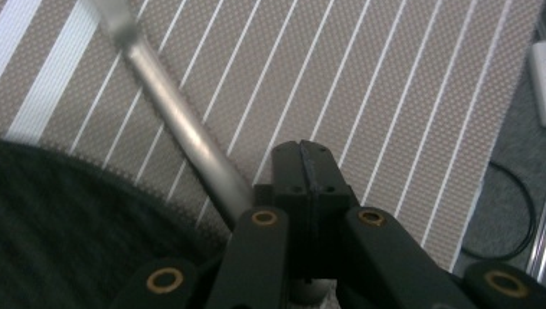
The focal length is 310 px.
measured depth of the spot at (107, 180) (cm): 9
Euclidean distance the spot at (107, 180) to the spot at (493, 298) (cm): 9
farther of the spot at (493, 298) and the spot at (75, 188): spot at (75, 188)
